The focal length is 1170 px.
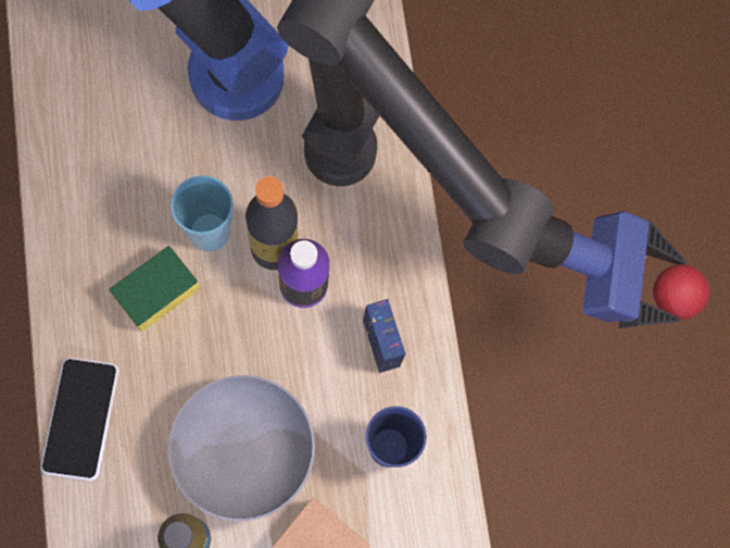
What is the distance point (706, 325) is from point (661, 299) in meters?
0.86

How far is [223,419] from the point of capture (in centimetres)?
142.8

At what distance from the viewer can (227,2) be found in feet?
4.19

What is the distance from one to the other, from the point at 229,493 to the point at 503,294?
2.990 feet

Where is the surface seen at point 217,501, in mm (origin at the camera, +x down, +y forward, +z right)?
(269, 1386, -174)

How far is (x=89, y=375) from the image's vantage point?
1430mm

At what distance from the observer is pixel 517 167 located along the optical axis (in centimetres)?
224.3

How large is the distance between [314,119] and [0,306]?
0.97 meters

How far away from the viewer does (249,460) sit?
55.84 inches

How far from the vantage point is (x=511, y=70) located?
7.526ft

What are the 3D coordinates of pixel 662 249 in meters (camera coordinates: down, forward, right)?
(-0.029, 1.377, 0.352)

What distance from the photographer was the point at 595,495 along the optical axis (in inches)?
82.45

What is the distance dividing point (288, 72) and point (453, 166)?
1.396ft

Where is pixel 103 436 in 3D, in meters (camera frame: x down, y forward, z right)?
(0.195, 1.413, -0.313)

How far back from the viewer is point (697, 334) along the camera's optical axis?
217.9cm

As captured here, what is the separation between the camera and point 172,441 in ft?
4.51

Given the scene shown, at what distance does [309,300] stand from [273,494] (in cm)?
23.6

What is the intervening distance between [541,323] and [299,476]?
89.3 centimetres
